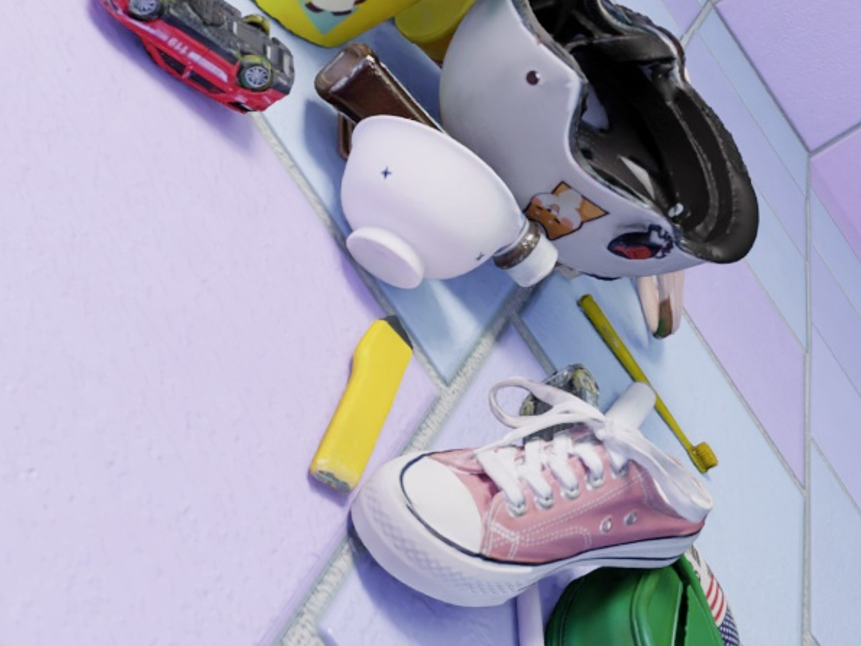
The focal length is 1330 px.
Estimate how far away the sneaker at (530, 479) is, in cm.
70.1
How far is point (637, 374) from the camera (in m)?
1.103
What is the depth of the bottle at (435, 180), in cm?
86.0
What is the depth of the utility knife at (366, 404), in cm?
69.8
